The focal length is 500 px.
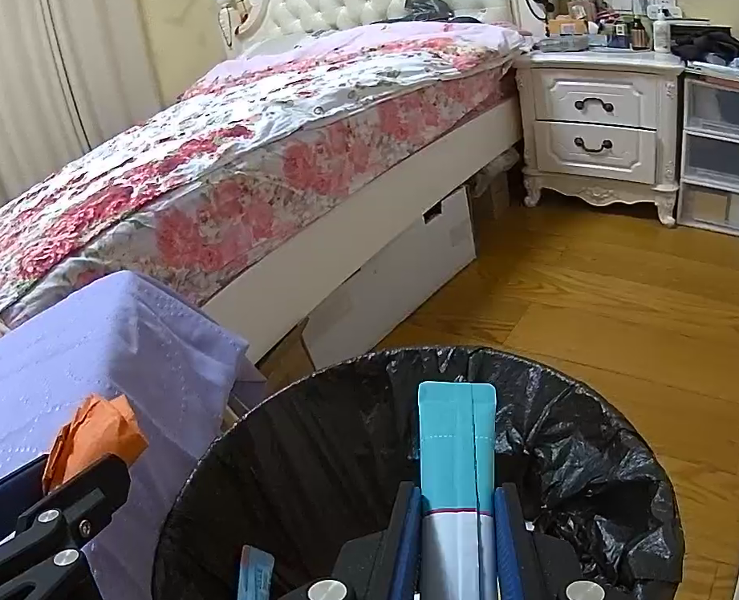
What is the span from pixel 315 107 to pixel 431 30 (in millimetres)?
774

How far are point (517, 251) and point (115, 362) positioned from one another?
1.348 meters

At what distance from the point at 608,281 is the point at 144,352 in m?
1.226

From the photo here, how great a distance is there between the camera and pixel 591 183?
1.513m

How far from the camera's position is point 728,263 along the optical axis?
1.187 meters

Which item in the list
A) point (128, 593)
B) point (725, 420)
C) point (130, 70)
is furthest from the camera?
point (130, 70)

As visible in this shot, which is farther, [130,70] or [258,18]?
[130,70]

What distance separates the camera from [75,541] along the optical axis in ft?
0.364

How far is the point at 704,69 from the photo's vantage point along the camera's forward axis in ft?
3.578

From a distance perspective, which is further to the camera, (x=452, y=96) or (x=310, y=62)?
(x=310, y=62)

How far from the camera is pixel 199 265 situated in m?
0.785

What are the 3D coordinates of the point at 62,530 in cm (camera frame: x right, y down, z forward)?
(-8.4, 5.4, 10.1)

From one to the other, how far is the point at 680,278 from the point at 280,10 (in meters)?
2.284

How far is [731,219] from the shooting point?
1.289 metres

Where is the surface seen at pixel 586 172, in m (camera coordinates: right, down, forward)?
(0.697, -0.444, 1.495)

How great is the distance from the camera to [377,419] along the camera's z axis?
326mm

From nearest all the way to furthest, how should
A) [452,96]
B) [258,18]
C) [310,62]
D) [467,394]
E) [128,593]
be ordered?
[467,394] → [128,593] → [452,96] → [310,62] → [258,18]

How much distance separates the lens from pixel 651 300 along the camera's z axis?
1.142 meters

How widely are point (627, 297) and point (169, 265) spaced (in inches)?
42.27

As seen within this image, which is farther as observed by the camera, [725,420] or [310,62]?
[310,62]

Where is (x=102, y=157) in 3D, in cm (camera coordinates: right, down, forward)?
(-83.6, -46.1, 133.1)

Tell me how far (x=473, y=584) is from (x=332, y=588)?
39 mm

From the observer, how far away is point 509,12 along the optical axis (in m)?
1.668
